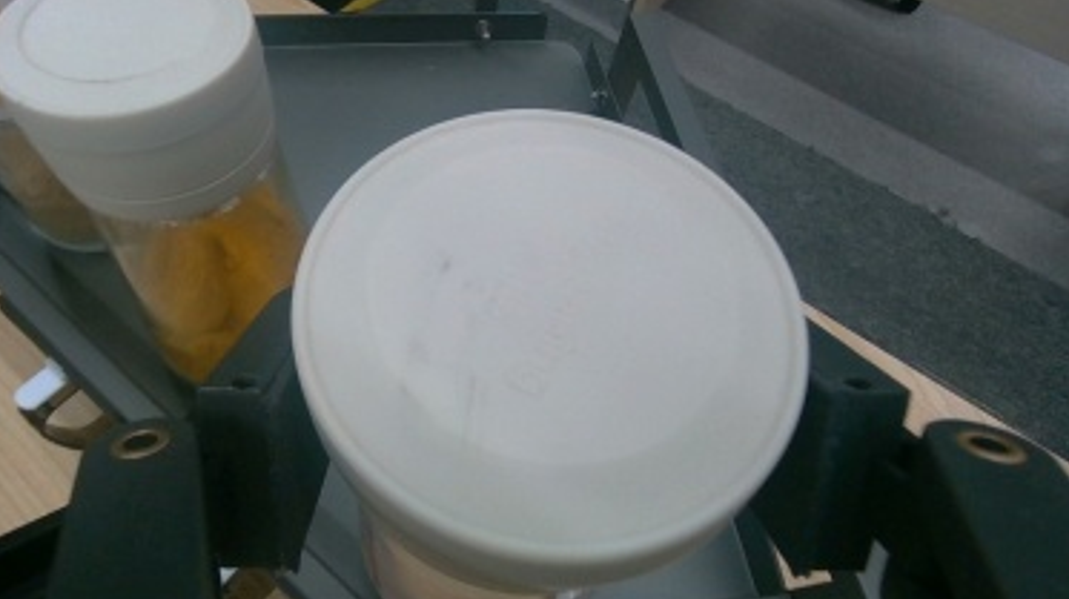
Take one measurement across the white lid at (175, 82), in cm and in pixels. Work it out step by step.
Actual size ≈ 4.7 cm
Endpoints: (19, 121), (261, 61)
Size in pixels = √((261 − 19)² + (121 − 61)²) = 249 px
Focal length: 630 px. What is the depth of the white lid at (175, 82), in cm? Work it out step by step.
Distance = focal length × actual size / size in pixels = 630 × 4.7 / 249 = 11.9 cm
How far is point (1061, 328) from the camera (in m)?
1.097
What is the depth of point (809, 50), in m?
1.487
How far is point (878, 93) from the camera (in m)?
1.415
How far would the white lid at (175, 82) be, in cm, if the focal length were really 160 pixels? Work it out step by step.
Distance = focal length × actual size / size in pixels = 160 × 4.7 / 249 = 3.0 cm
